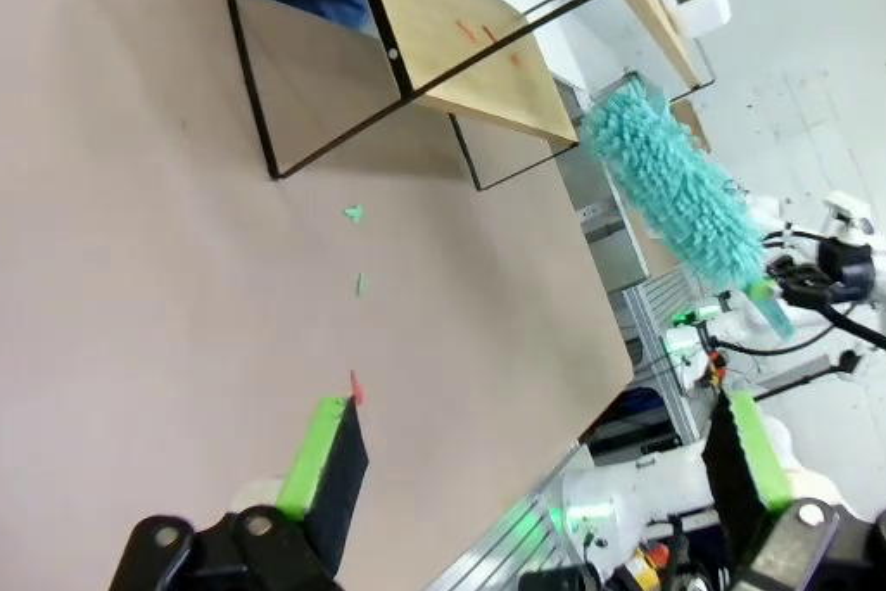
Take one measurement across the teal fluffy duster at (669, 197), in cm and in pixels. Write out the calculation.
Actual size ≈ 10.1 cm
Edge pixels: (646, 218), (712, 162)
Size in pixels = √((712 - 646)² + (218 - 162)²) = 87 px
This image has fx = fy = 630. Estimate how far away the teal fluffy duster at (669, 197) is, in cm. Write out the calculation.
Depth = focal length × actual size / size in pixels = 630 × 10.1 / 87 = 73.1 cm
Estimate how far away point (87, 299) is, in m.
0.33
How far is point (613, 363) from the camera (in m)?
1.09
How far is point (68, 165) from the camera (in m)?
0.34
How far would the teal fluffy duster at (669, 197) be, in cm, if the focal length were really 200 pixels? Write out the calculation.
Depth = focal length × actual size / size in pixels = 200 × 10.1 / 87 = 23.2 cm
